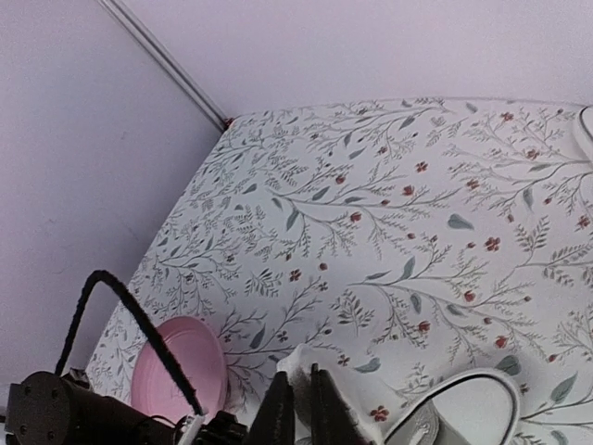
**How far back is pixel (408, 115) relative to pixel (565, 130), as seen by the camera? I need it in centimeters.**
15.6 cm

**How far back is pixel (291, 134) relative to pixel (428, 372), as seen by the camera? I need it in centimeters.**
32.2 cm

**How far back is pixel (395, 296) relative to pixel (164, 351), as seen by the camera? I need it in centimeters.**
16.4 cm

**Q: distance between pixel (291, 134) and pixel (164, 351)? I need it in centimeters.**
48.7 cm

